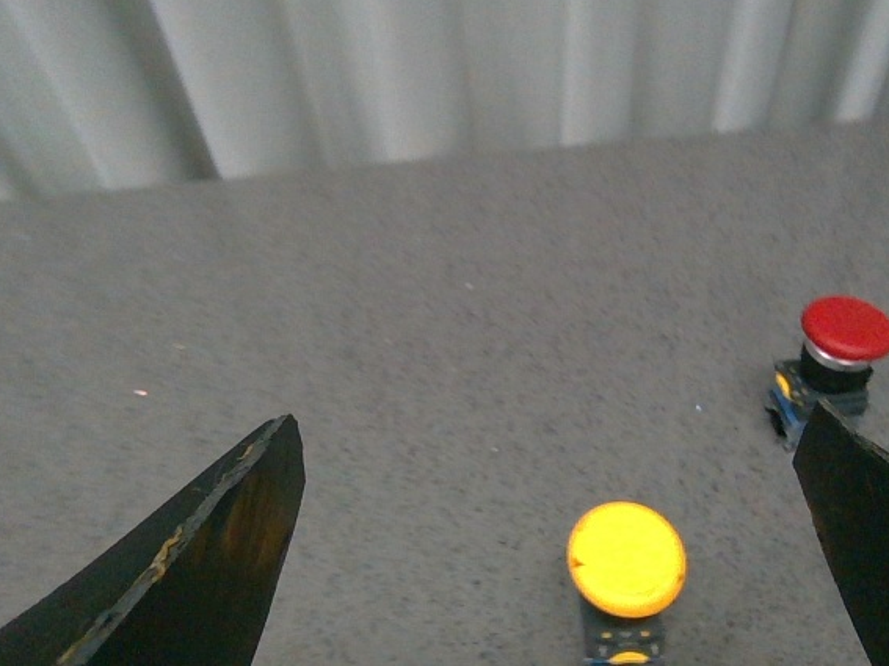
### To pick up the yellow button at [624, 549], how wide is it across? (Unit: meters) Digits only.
0.038

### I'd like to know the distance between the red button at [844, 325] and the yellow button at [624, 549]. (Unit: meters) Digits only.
0.150

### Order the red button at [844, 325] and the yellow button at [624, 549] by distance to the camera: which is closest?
yellow button

